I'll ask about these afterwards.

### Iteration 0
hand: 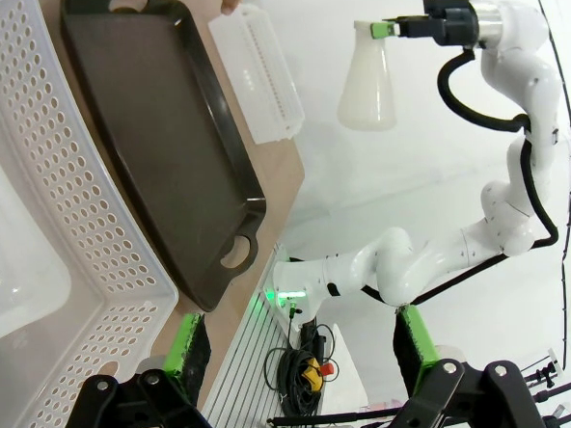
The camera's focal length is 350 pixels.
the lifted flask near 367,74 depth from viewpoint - 47 centimeters
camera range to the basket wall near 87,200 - 23 centimeters
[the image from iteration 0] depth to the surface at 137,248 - 25 centimeters
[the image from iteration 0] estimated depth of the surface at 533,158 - 54 centimeters

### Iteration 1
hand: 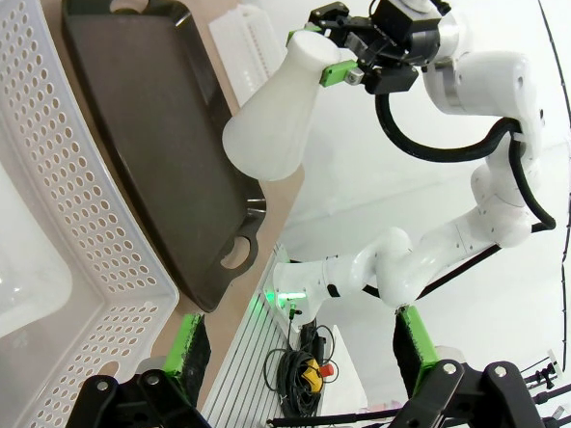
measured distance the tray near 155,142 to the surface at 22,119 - 20 centimeters
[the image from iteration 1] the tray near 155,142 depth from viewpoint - 40 centimeters

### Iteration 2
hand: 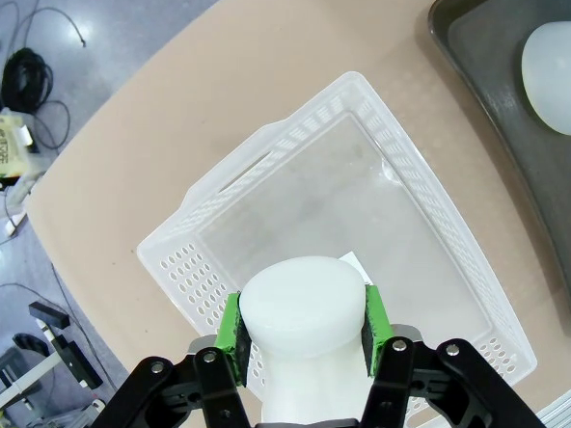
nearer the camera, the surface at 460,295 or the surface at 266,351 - The surface at 266,351
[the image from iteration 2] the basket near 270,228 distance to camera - 31 centimeters
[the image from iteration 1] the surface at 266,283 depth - 95 centimeters
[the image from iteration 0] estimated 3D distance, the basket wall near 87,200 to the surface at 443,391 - 25 centimeters
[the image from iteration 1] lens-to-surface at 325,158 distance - 159 centimeters
